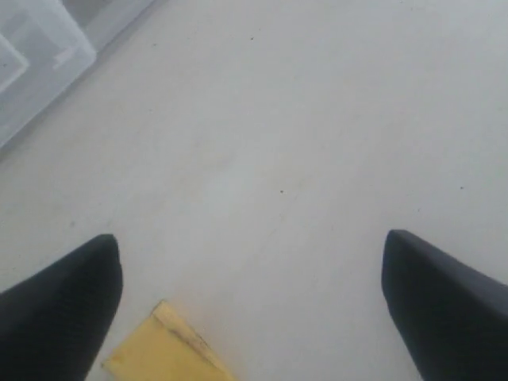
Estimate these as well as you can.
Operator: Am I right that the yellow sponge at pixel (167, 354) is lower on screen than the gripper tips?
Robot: Yes.
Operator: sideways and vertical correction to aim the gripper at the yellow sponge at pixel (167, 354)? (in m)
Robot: Roughly 0.045 m to the left and 0.084 m down.
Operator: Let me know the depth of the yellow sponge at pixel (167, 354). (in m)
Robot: That's 0.199 m.
